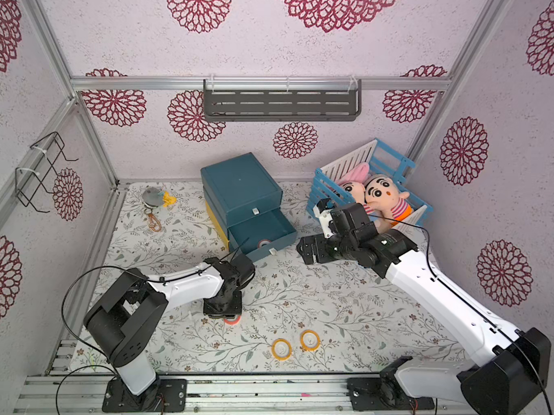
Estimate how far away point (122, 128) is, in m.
1.088
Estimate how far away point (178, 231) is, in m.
1.086
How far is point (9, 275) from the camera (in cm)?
72.9
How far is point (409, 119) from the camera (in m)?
1.086
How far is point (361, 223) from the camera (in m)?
0.594
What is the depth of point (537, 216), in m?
0.703
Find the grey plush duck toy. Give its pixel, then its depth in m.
(152, 196), 1.109 m
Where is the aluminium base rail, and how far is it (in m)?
(209, 396), 0.768 m
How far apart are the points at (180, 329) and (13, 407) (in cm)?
42.7
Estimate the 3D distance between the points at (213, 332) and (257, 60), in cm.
81.3
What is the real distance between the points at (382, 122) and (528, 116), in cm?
42.6
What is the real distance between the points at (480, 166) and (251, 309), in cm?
78.0
